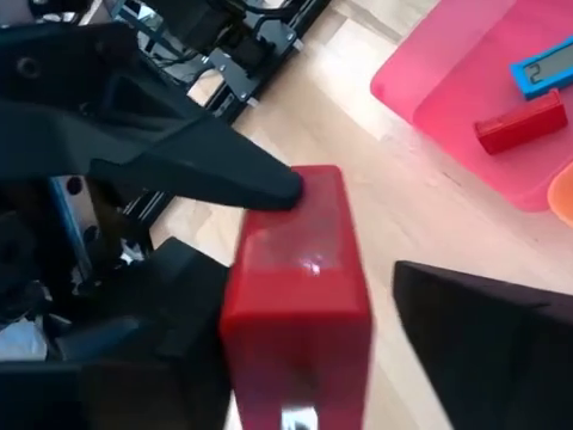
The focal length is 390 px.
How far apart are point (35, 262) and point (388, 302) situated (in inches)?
11.73

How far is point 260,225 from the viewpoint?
3.58 inches

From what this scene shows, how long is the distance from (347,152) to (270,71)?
212mm

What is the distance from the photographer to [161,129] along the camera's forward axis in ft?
0.332

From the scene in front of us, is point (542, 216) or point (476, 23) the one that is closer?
point (542, 216)

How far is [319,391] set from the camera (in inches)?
3.11

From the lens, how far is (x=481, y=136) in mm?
314

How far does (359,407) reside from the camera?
0.081 metres

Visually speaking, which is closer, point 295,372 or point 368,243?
point 295,372

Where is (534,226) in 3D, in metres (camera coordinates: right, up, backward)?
(0.195, -0.009, -0.301)

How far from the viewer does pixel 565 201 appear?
0.256m

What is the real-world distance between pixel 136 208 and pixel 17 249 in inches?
24.24

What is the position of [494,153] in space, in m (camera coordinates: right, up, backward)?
(0.180, 0.053, -0.331)

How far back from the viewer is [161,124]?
0.344 feet

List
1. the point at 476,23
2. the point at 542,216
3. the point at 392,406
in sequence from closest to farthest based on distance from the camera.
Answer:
1. the point at 542,216
2. the point at 392,406
3. the point at 476,23

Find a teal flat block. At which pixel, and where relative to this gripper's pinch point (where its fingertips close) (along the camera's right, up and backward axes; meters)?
(560,59), offset (0.213, 0.146, -0.203)

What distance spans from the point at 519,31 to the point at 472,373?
1.296 feet

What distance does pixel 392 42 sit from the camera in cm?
45.8
